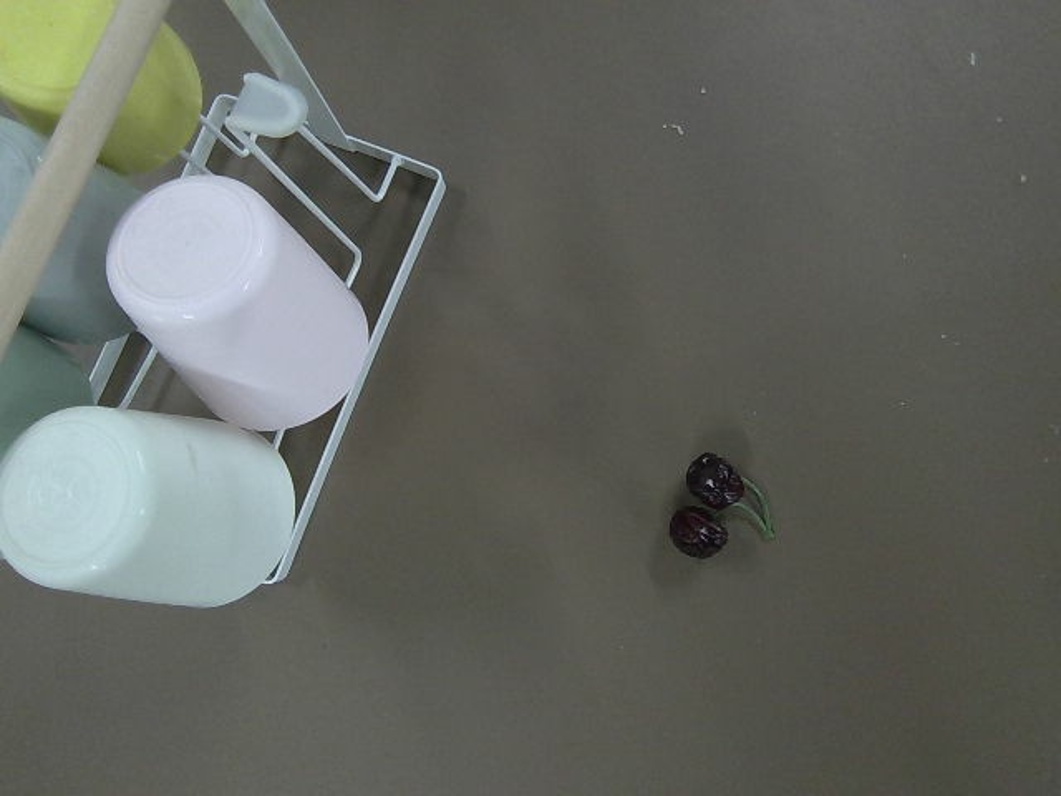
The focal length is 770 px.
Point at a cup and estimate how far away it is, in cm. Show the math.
Position in the image: (252, 319)
Opposite edges: (143, 199), (331, 407)
Span in the image = √((331 - 143)² + (407 - 199)²) = 280 px
Real span ≈ 9.8 cm
Distance from the camera = focal length × real span / span in the image = 770 × 9.8 / 280 = 27.0 cm
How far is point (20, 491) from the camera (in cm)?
23.2
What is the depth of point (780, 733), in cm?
37.0
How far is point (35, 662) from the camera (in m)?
0.38
